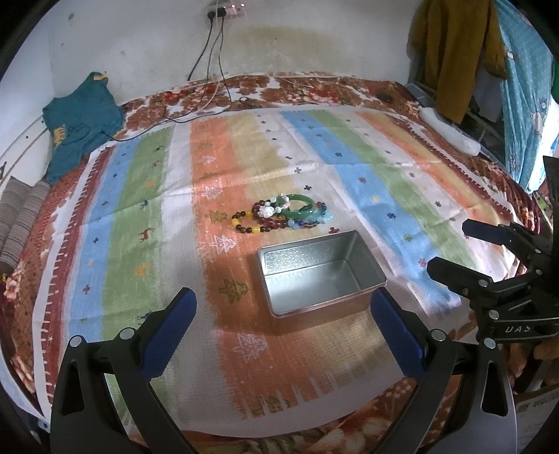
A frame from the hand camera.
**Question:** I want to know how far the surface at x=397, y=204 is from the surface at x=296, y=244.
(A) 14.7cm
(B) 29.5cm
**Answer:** B

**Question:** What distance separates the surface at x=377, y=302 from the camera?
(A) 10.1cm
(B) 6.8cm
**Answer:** A

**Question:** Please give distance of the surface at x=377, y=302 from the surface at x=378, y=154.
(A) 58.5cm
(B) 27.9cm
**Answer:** A

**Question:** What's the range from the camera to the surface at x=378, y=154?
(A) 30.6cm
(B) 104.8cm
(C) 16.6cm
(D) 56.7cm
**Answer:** D

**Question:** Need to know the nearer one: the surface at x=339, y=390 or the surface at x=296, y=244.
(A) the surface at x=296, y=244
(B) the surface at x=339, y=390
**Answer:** B

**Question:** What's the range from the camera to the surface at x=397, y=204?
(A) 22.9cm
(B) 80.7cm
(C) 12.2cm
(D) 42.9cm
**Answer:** D

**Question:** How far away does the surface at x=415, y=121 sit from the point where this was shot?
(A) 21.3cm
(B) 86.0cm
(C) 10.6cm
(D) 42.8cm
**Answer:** B

